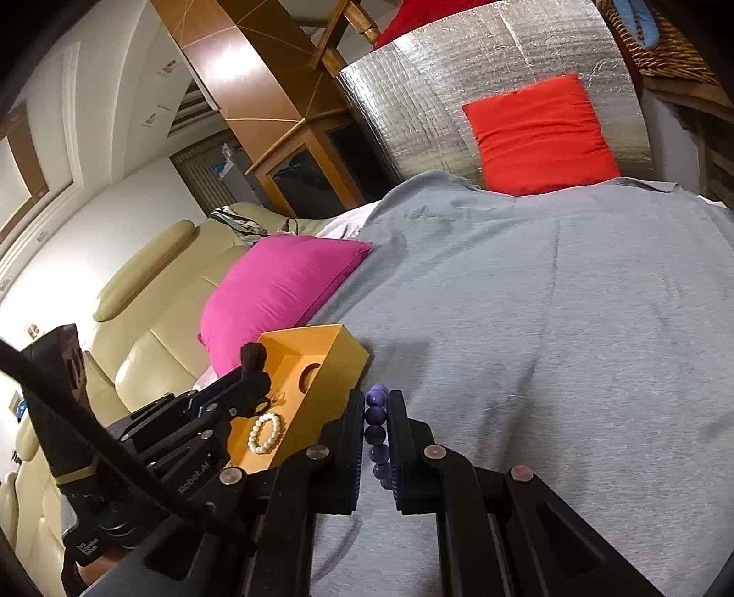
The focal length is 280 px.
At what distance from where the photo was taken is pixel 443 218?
21.53 inches

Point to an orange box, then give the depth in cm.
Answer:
(342, 358), 32.4 cm

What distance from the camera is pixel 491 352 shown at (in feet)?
0.905

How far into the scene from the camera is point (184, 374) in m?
0.638

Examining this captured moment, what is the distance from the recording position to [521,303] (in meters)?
0.301

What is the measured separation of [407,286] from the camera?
18.55 inches

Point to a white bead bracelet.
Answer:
(265,432)

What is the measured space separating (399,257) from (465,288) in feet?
0.700

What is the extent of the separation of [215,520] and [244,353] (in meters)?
0.144

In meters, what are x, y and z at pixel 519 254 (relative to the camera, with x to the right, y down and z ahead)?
(0.223, -0.104, 0.375)

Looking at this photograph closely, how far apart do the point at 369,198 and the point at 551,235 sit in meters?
0.779

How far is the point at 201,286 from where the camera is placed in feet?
2.484

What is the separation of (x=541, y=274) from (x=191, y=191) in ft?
16.192

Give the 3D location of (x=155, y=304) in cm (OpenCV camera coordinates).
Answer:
(-70.4, -6.2, 71.9)

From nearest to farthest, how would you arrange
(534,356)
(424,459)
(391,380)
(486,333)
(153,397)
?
(424,459) < (534,356) < (486,333) < (391,380) < (153,397)

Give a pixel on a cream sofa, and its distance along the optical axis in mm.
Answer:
(152, 299), 720 mm

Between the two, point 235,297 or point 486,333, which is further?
point 235,297

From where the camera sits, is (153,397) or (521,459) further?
(153,397)

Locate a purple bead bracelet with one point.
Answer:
(376, 416)

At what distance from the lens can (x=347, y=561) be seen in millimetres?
179

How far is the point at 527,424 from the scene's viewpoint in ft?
0.647
